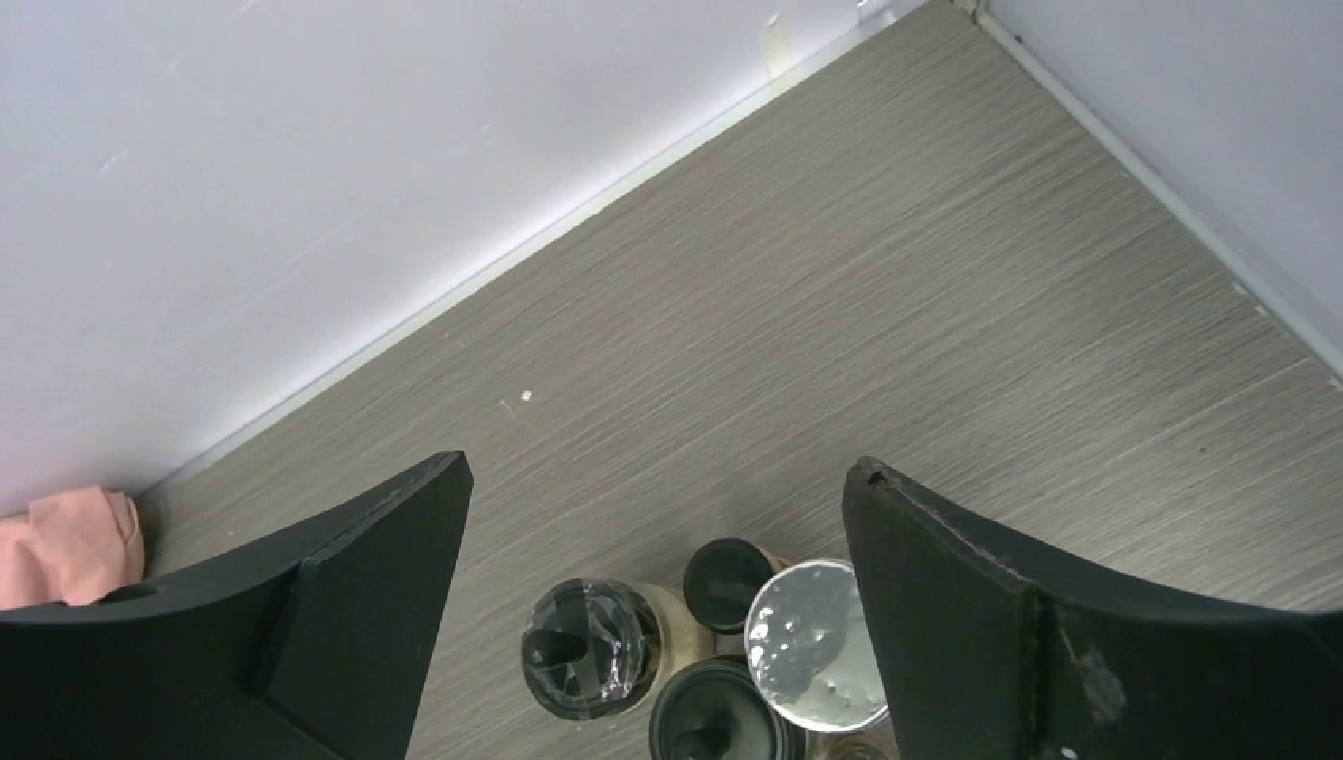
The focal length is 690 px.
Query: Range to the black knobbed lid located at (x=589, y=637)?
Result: Depth: 12 inches.
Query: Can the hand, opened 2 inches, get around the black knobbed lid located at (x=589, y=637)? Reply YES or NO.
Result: NO
